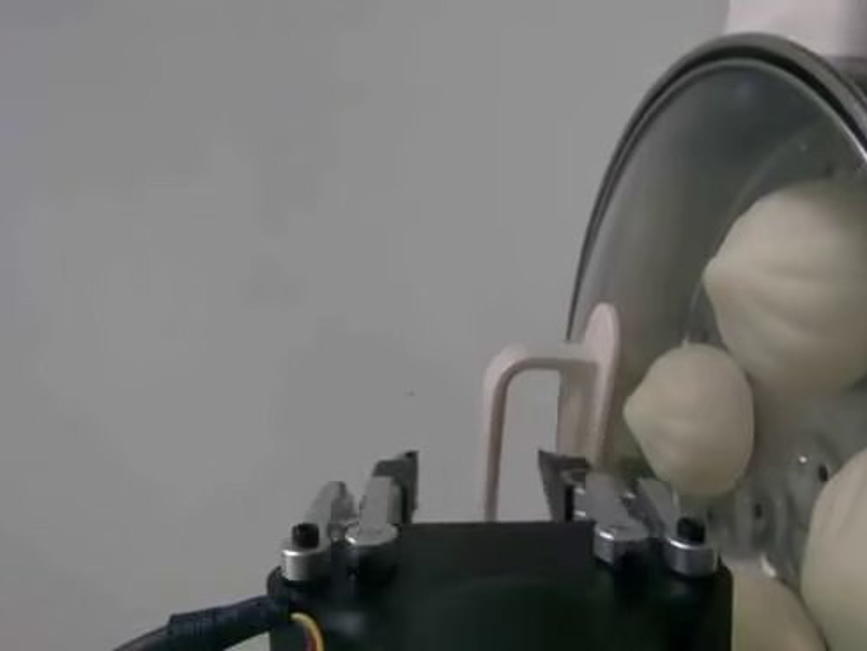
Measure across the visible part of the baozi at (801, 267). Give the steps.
Real size: about 7.3 cm
Opposite edges: (775, 191), (843, 386)
Apparent size = sqrt((843 - 775)^2 + (386 - 191)^2) = 207 px
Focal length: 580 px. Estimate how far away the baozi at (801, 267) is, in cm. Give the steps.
Distance = focal length * real size / apparent size = 580 * 7.3 / 207 = 20.5 cm
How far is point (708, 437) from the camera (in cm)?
27.1
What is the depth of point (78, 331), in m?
0.55
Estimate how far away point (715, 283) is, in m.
0.22
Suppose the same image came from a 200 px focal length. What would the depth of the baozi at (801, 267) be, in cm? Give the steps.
Distance = focal length * real size / apparent size = 200 * 7.3 / 207 = 7.1 cm
